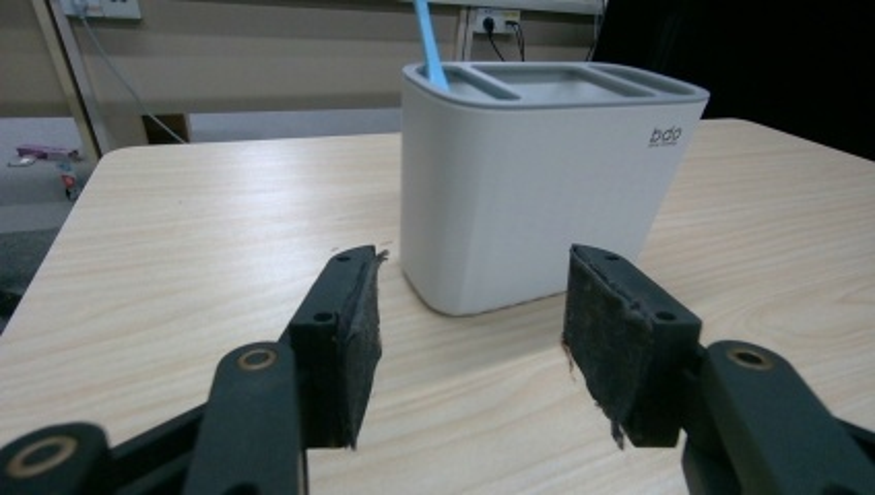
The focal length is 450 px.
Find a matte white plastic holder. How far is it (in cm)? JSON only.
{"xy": [541, 149], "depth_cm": 18.6}
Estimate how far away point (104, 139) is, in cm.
130.8
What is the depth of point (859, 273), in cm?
31.4
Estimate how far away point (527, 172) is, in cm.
19.0
